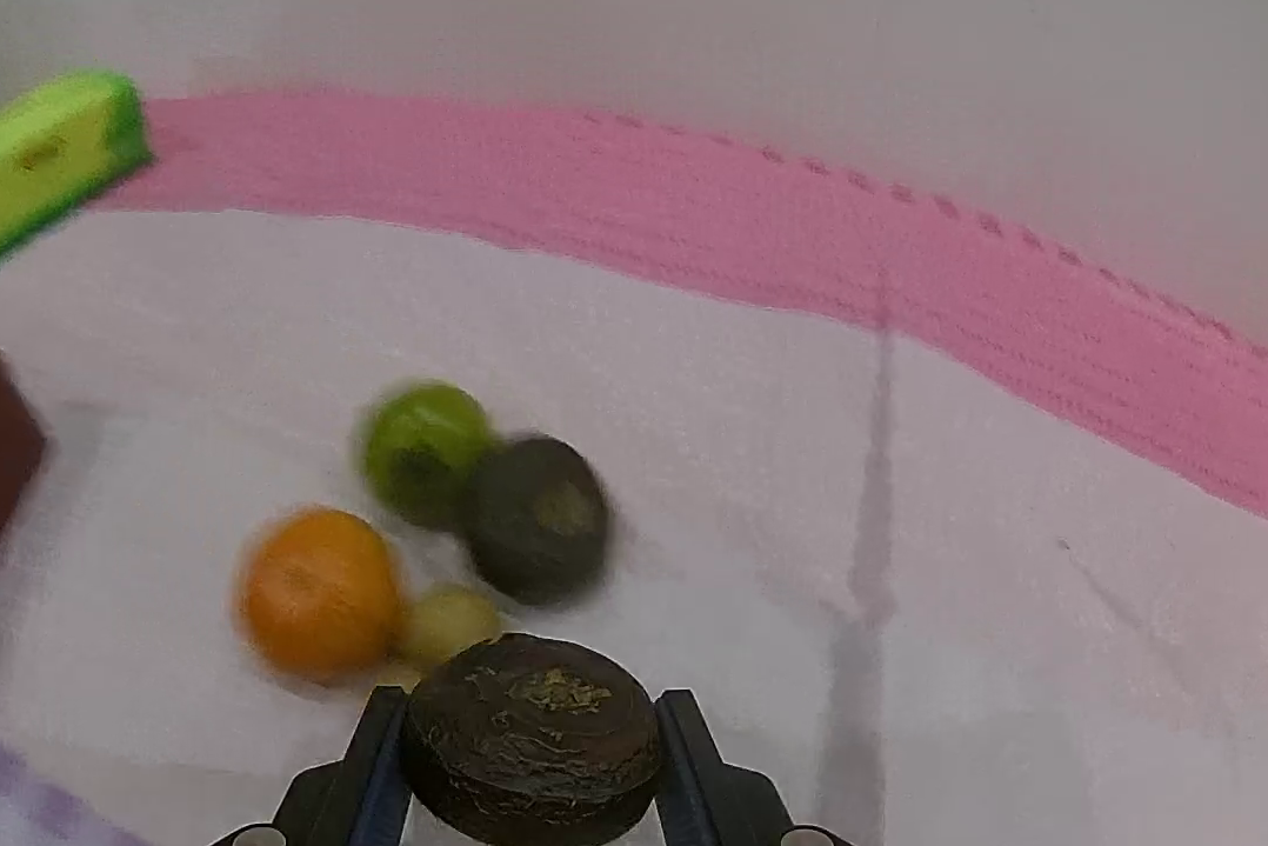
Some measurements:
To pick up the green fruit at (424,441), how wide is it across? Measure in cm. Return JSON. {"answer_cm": 3.0}
